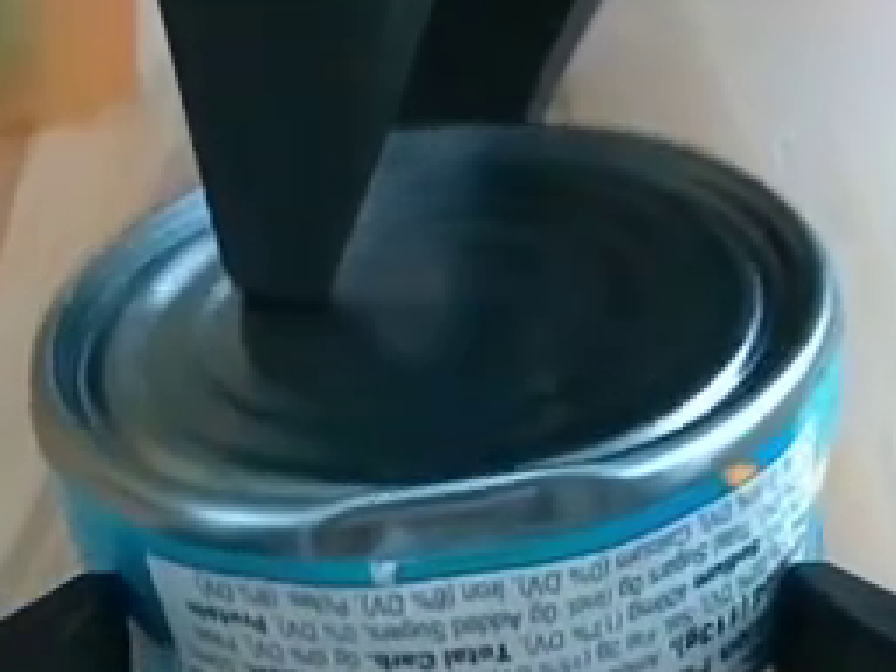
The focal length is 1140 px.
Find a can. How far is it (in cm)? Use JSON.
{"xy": [439, 495], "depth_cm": 9.3}
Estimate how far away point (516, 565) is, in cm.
9.1
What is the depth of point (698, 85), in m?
0.240
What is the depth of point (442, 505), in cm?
9.2
